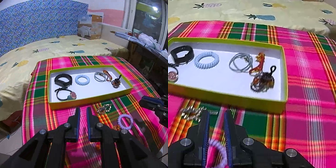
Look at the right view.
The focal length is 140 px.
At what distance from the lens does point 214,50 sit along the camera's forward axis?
0.324 meters

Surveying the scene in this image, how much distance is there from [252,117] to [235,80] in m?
0.082

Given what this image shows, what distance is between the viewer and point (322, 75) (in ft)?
0.969

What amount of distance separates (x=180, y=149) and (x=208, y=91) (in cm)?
14.1

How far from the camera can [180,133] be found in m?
0.180

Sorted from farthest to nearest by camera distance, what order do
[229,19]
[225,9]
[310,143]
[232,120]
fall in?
[225,9] > [229,19] > [310,143] > [232,120]

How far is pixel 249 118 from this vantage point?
21.3 cm

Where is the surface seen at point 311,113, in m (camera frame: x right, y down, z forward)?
(0.106, 0.051, 0.228)

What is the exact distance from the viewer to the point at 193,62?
0.289 metres

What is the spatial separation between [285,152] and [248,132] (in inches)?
5.09

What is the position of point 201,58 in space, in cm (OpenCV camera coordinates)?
(-11.3, -5.7, 29.9)

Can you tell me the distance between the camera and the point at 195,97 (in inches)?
8.64

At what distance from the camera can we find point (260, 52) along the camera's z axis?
0.315 m

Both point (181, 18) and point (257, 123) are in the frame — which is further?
point (181, 18)

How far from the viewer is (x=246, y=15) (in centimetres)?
70.8

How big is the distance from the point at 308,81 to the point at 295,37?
0.594 ft

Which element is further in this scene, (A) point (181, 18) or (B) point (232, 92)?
(A) point (181, 18)

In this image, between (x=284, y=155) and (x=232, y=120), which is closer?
(x=284, y=155)

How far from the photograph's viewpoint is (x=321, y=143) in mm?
192

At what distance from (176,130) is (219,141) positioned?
6.8cm

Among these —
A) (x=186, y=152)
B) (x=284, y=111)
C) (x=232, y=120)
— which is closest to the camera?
(x=186, y=152)

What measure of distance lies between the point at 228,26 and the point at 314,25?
54.0 centimetres

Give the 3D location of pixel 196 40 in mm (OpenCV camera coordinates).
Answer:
(-131, -108, 311)
